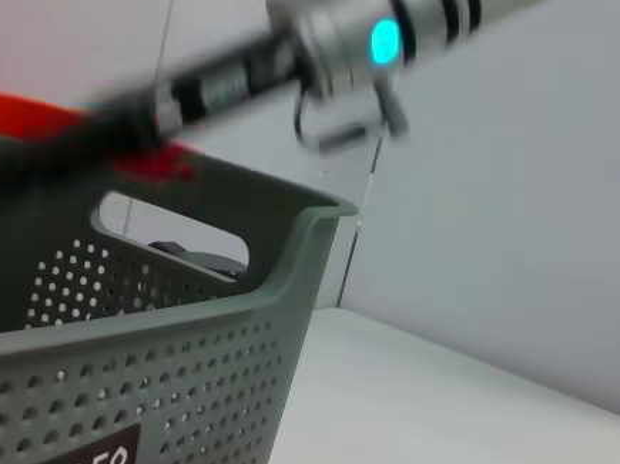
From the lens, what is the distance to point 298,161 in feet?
2.834

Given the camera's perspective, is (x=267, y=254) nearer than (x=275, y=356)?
No

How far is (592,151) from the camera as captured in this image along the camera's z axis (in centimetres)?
90.1

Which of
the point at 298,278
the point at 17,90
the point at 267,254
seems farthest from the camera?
the point at 17,90

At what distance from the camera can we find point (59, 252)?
0.532m

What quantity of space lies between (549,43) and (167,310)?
718mm

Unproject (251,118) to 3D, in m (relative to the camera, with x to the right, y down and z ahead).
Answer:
(-0.052, -0.101, 0.775)

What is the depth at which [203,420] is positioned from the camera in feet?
1.158

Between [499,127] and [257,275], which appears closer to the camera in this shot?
[257,275]

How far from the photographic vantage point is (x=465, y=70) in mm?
955

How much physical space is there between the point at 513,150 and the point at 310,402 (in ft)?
1.288

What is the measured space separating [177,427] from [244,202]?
0.541 feet

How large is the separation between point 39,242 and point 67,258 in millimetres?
21

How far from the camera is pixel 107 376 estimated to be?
28.9cm

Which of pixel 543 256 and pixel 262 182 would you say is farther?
pixel 543 256

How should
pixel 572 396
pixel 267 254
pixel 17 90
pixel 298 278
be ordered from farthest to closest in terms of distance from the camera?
pixel 572 396 → pixel 17 90 → pixel 267 254 → pixel 298 278

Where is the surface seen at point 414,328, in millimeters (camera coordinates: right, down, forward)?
(120, 111, 993)

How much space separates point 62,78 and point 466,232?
51.8 centimetres

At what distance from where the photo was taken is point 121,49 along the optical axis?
0.620 metres

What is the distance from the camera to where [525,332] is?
3.081ft

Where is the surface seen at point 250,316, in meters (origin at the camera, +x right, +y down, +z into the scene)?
(-0.025, 0.035, 0.360)

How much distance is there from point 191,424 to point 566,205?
26.00 inches

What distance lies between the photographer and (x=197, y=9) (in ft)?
2.209
